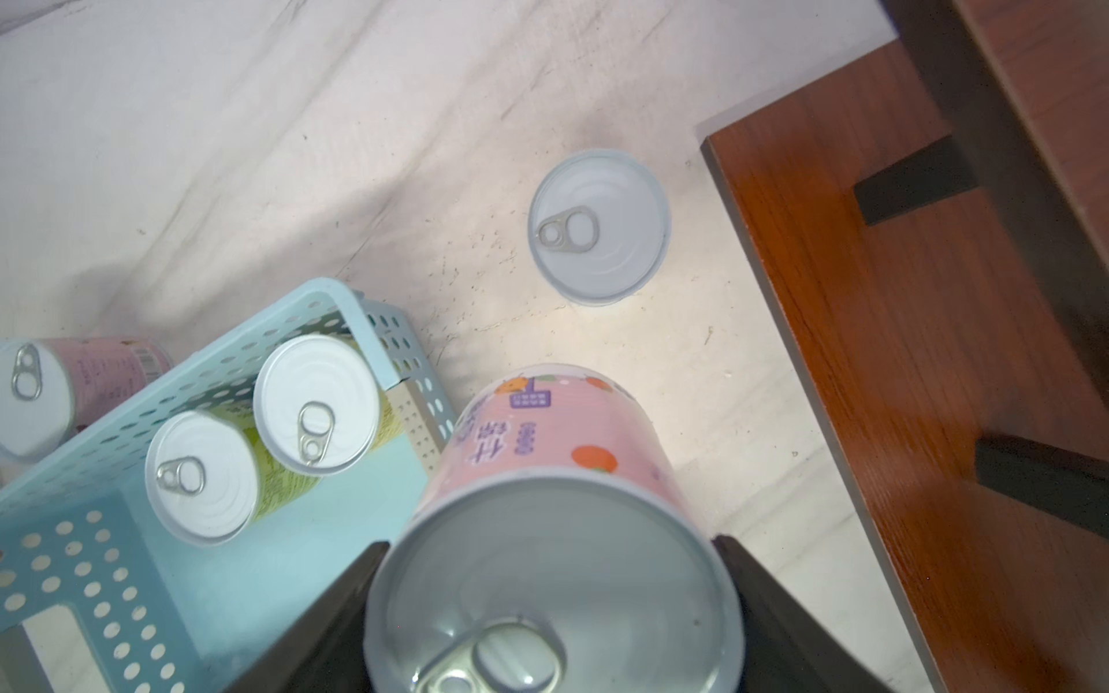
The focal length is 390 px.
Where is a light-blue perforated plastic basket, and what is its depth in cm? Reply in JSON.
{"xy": [148, 590], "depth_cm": 29.2}
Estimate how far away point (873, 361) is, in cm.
23.4
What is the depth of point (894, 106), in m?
0.228
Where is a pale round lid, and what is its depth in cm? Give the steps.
Position in the image: (313, 376)
Endpoints: (294, 338), (338, 471)
Apparent span = sqrt((338 - 294)^2 + (471 - 338)^2) = 140 px
Physical span ≈ 7.5 cm
Distance = focal length * physical span / apparent span = 390 * 7.5 / 140 = 20.9 cm
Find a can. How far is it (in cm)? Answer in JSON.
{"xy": [90, 364], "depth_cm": 25.4}
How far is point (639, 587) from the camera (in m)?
0.076
